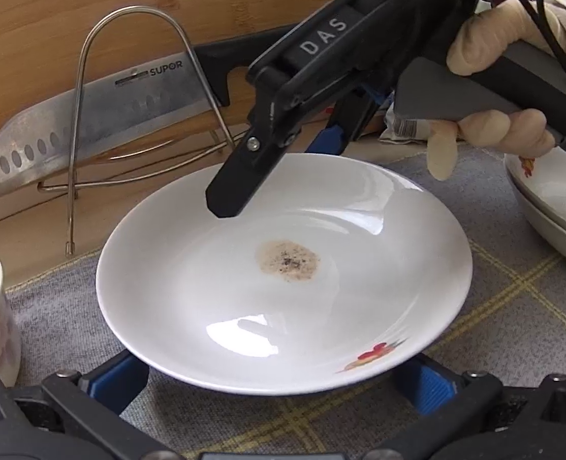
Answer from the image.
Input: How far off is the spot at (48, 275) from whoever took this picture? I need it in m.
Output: Maybe 0.209 m.
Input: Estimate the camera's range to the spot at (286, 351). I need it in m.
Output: Maybe 0.151 m.
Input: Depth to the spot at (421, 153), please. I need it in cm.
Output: About 32.3 cm.
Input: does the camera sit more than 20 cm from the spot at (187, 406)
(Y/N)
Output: N
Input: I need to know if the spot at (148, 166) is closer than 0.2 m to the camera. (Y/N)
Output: N
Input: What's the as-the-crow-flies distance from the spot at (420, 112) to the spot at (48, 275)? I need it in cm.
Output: My estimate is 23.7 cm.
